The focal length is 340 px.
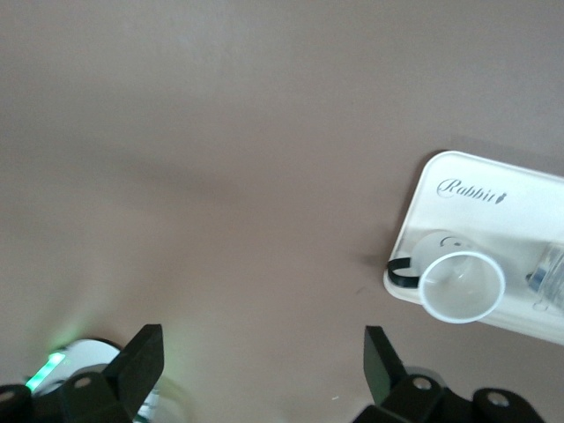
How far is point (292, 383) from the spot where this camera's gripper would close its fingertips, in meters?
0.48

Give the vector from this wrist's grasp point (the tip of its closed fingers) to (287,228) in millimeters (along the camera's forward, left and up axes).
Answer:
(342, -15, 42)

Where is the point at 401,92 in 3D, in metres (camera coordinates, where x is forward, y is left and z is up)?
(0.431, -0.148, 0.155)

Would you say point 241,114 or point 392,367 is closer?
point 392,367

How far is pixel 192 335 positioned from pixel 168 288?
0.310 ft

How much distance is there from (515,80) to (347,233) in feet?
0.92

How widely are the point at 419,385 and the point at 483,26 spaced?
446mm

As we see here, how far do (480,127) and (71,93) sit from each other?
22.19 inches

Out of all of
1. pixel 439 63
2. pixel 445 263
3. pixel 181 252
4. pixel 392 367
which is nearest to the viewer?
pixel 392 367

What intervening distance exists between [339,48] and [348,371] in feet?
1.61

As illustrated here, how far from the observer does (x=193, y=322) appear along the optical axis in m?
0.58

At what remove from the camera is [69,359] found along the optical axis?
596mm

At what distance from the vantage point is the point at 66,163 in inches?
20.60

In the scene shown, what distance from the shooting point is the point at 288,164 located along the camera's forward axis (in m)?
0.48

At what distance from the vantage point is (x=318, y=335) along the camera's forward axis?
0.55 meters

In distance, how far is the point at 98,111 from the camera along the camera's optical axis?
49.2cm

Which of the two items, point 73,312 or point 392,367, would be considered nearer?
point 392,367

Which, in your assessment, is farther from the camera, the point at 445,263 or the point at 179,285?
the point at 179,285

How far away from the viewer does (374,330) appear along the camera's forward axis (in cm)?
14.1

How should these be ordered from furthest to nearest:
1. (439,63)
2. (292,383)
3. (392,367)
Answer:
(292,383)
(439,63)
(392,367)

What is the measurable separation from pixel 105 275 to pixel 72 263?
61 mm

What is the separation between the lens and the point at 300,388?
58.9 centimetres

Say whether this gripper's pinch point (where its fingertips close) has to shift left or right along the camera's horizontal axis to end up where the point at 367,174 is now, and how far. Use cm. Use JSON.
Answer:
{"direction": "right", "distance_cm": 12.4}

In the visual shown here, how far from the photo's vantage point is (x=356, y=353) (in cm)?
55.3

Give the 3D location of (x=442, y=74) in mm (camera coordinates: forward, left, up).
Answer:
(418, -195, 174)

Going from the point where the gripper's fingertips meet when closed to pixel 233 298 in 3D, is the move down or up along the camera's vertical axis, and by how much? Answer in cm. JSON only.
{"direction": "down", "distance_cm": 7.3}

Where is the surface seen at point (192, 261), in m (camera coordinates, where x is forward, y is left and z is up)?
(0.544, 0.147, -0.073)
